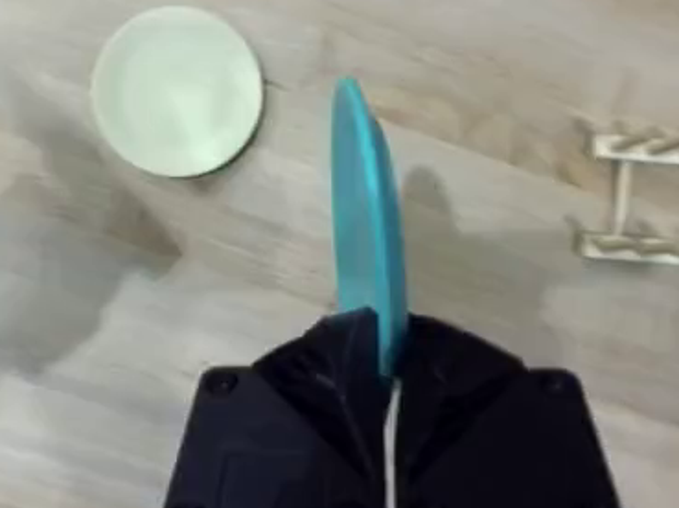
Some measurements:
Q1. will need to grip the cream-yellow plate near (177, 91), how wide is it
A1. 11.6 cm

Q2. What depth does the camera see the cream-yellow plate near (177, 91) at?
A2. 45.9 cm

